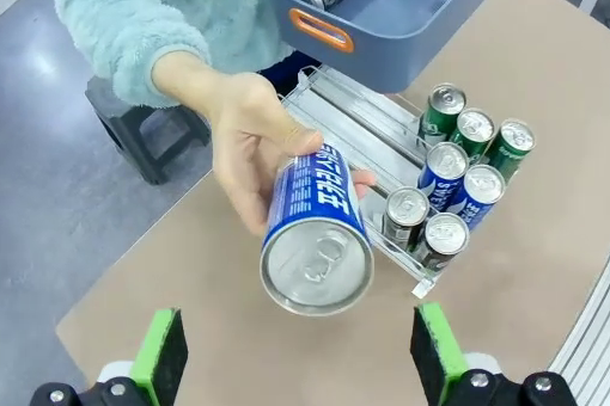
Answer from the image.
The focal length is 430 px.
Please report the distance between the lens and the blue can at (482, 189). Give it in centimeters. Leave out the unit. 48.3
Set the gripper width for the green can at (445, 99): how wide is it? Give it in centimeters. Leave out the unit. 4.2
